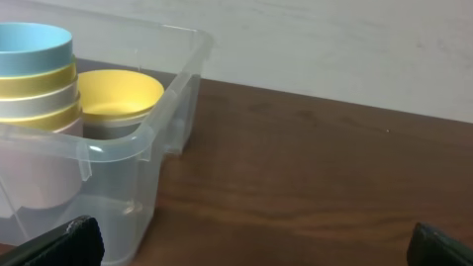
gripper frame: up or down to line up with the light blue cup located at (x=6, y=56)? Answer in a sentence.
To aim directly at the light blue cup located at (x=6, y=56), the end effector must shift, in its own frame, up.

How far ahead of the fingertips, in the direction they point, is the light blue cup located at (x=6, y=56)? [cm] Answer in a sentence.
For the fingertips to be even with the light blue cup located at (x=6, y=56), the arm must advance 12.9 centimetres.

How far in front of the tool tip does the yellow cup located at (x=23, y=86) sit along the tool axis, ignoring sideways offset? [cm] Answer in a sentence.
Measured along the approach axis, the fingertips are short of the yellow cup located at (x=23, y=86) by 13.5 centimetres.

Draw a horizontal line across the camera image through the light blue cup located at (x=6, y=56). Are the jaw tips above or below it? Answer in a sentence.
In the camera image, the jaw tips are below the light blue cup located at (x=6, y=56).

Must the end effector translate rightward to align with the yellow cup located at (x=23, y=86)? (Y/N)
N

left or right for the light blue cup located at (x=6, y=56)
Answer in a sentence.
With the gripper as reference, the light blue cup located at (x=6, y=56) sits to the left.

